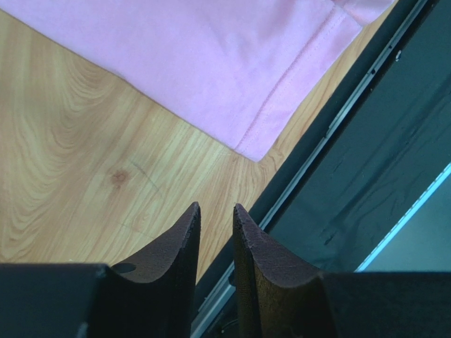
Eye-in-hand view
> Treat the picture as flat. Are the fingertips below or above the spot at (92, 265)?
above
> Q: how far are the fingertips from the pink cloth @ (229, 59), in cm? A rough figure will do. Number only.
12
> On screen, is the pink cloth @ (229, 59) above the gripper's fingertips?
yes
